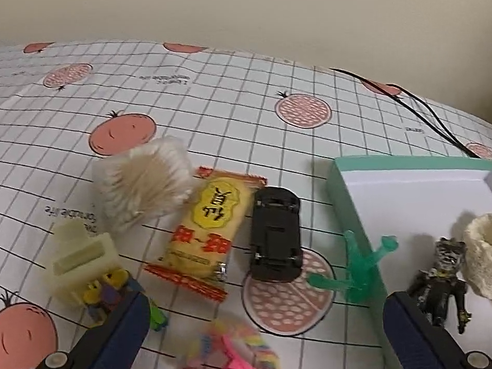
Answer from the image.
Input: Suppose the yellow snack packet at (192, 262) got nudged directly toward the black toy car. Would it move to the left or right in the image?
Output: right
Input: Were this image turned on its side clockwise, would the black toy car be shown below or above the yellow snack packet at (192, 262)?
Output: below
